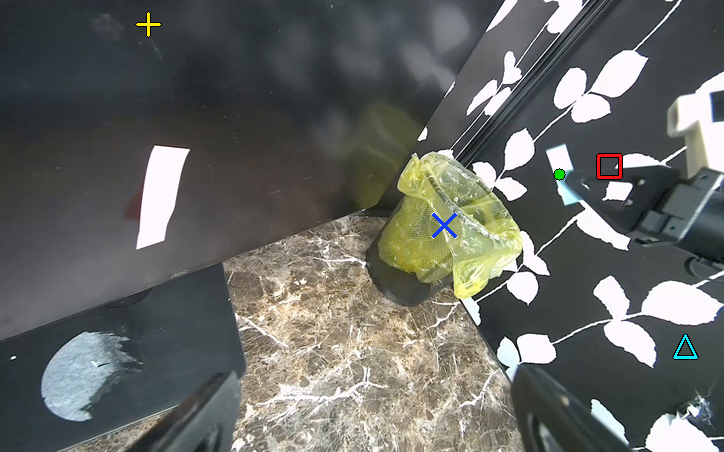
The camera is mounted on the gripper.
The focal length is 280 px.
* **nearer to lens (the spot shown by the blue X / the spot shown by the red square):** the spot shown by the blue X
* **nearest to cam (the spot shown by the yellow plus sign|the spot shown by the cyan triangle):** the spot shown by the yellow plus sign
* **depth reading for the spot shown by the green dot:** 316mm
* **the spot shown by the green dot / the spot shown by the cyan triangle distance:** 507mm
